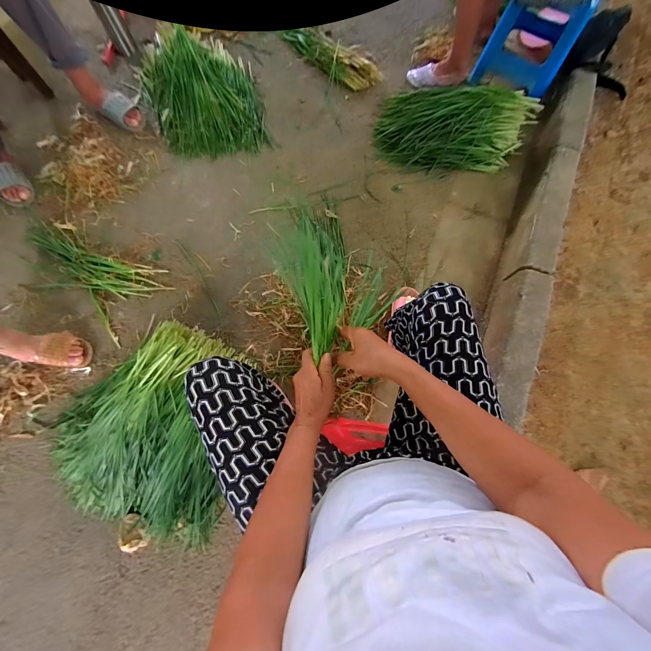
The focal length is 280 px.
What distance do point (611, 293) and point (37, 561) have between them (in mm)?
1816

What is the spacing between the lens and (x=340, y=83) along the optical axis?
1164mm

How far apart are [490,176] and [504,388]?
82.1 centimetres

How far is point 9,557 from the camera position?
685mm

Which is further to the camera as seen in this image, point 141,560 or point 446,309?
point 141,560

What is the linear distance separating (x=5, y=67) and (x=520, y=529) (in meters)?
1.92

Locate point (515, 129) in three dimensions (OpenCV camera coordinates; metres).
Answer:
(0.692, -0.714, 1.017)

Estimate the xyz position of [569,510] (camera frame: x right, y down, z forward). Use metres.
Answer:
(0.217, 0.164, 0.248)

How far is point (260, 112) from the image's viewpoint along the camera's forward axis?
110.6 centimetres

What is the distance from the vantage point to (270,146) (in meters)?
1.07

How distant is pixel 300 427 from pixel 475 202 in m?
1.05

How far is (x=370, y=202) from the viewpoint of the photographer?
1020 mm

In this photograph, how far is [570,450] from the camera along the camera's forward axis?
783 millimetres

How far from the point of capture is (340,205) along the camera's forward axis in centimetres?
100.6

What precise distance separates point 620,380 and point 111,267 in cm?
162.4

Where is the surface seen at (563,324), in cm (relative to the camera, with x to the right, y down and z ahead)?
(75.2, -0.4, 88.2)

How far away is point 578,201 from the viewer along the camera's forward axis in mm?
1048

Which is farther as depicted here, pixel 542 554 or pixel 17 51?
pixel 17 51

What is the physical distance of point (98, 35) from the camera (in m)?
1.26

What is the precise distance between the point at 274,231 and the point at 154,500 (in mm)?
851

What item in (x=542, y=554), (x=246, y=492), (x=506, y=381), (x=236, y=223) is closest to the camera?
(x=542, y=554)

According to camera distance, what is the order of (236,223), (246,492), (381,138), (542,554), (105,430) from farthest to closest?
1. (381,138)
2. (236,223)
3. (105,430)
4. (246,492)
5. (542,554)

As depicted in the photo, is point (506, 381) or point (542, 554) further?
point (506, 381)
